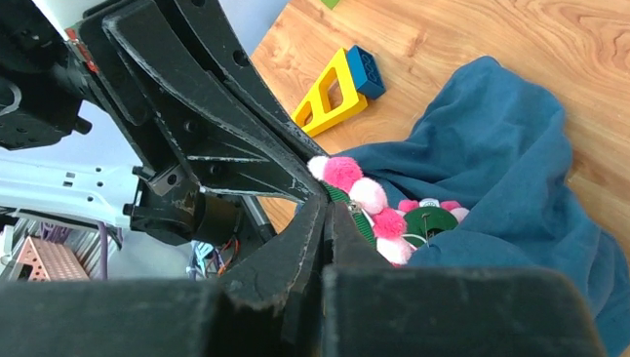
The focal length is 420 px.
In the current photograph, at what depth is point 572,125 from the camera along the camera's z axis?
32.3 centimetres

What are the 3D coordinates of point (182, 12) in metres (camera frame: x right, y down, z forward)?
(-0.057, -0.073, 0.182)

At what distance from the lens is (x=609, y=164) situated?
0.976 feet

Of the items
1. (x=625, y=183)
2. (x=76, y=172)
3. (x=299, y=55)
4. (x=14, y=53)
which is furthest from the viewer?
(x=299, y=55)

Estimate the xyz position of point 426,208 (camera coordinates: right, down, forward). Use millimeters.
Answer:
(82, 21, 302)

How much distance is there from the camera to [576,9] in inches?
13.73

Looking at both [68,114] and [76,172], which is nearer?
[68,114]

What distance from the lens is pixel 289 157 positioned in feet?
0.630

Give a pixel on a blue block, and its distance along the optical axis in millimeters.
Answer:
[365, 71], 478 millimeters

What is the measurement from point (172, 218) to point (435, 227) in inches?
12.49

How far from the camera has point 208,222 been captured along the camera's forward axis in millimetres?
541

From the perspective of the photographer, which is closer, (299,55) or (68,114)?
(68,114)

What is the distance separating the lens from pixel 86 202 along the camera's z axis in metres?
0.467

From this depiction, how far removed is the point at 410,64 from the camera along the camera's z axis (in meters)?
0.469

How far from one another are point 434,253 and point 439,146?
0.498 ft

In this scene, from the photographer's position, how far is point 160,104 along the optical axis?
198 mm

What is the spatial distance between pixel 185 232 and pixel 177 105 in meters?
0.337

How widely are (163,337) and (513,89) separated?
34.5 centimetres
